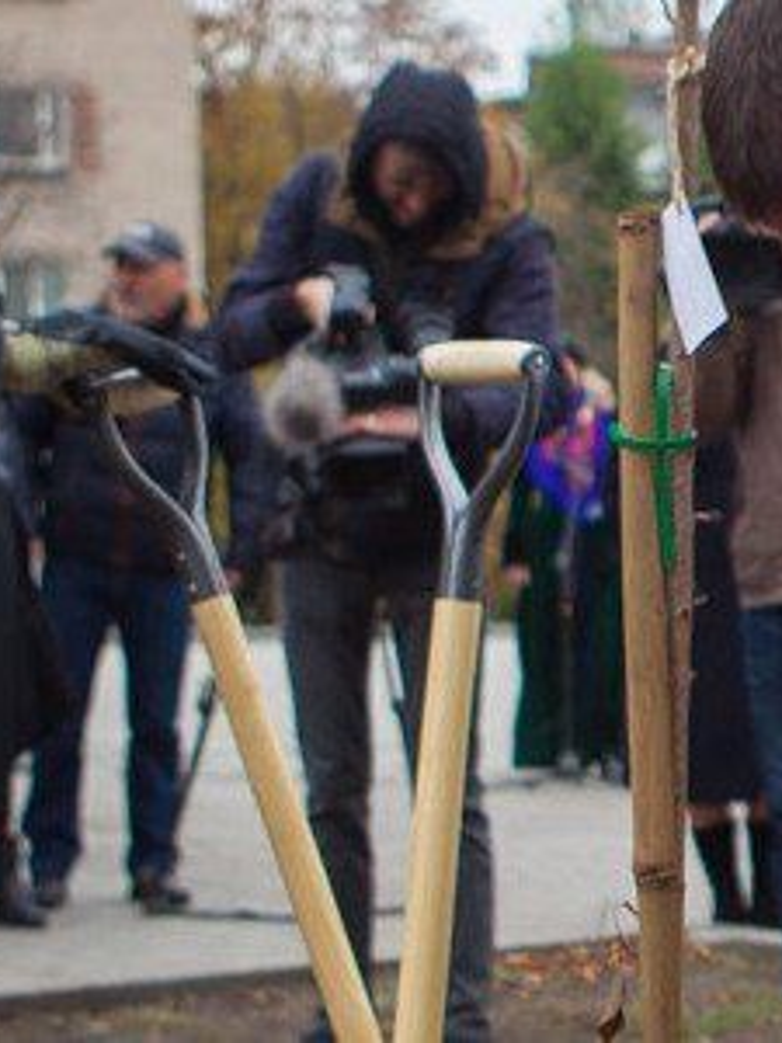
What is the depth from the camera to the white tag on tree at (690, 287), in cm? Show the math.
Opposite edges: (668, 203), (707, 344)
Physical size parallel to the image plane ~ 13.7 cm
Size in pixels = sqrt((707 - 668)**2 + (344 - 203)**2) = 146 px
Focal length ~ 3470 px
Depth = focal length * physical size / size in pixels = 3470 * 13.7 / 146 = 325.6 cm
